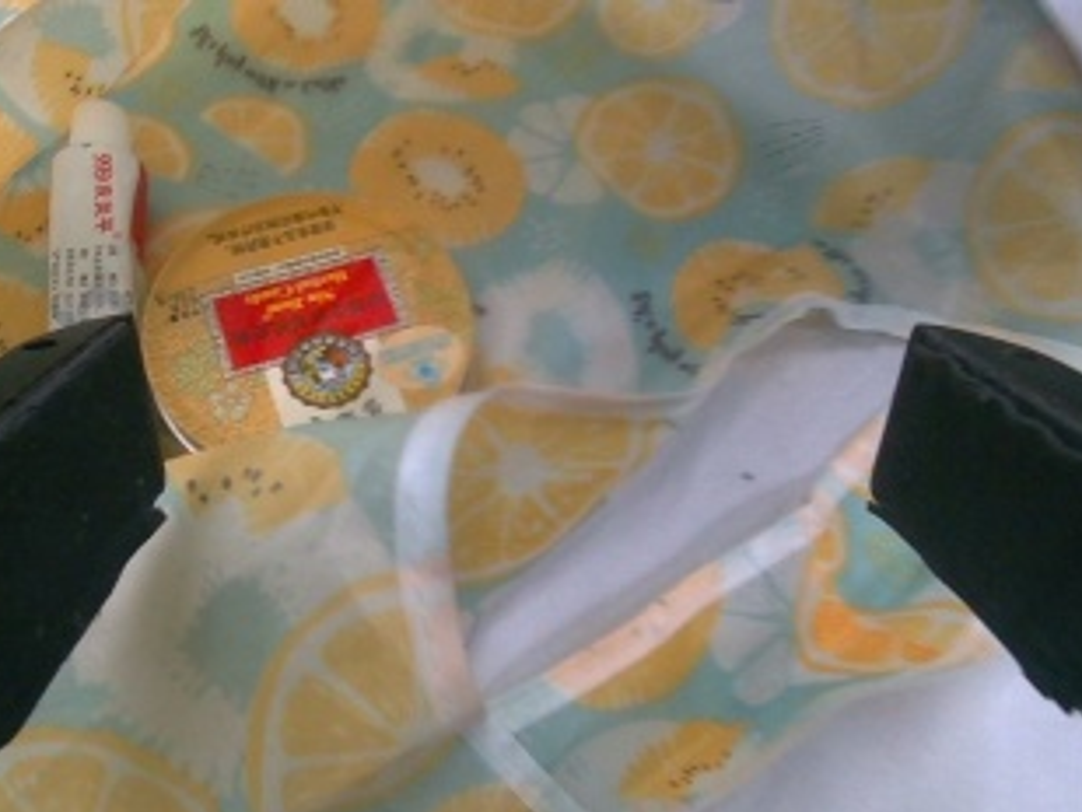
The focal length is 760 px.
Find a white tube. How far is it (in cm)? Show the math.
Pixel: (96, 211)
Edges: (50, 213), (134, 213)
Span in the image = 134 - 50 = 84 px
Physical span: about 1.8 cm
Distance = focal length * physical span / span in the image = 760 * 1.8 / 84 = 16.3 cm
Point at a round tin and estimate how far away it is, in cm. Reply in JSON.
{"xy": [309, 330], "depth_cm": 16.1}
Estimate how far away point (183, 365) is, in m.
0.155
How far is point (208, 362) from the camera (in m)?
0.156
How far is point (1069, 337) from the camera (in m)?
0.191
